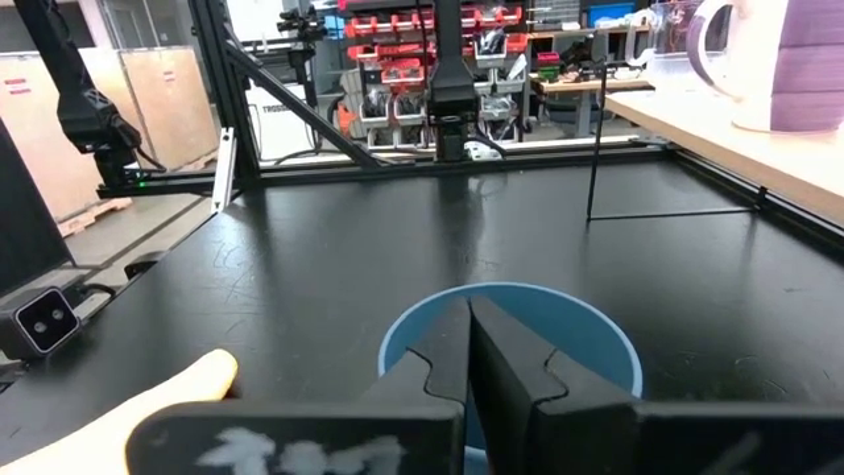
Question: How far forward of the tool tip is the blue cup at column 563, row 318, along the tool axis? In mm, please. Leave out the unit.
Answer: 51

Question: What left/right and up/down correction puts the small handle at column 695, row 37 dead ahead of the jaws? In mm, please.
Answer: 160 to the right / 81 up

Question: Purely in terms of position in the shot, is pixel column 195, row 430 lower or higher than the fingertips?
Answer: Lower

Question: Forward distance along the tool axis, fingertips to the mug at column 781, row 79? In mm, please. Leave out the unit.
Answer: 181

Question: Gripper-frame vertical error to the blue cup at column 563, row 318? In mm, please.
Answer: 33 down

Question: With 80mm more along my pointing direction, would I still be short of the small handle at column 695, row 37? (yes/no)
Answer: Yes

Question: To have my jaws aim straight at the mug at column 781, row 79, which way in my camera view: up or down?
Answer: up

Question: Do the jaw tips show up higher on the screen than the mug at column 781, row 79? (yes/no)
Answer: No

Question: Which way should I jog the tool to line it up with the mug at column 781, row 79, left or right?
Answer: right

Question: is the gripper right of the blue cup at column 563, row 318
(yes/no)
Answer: No

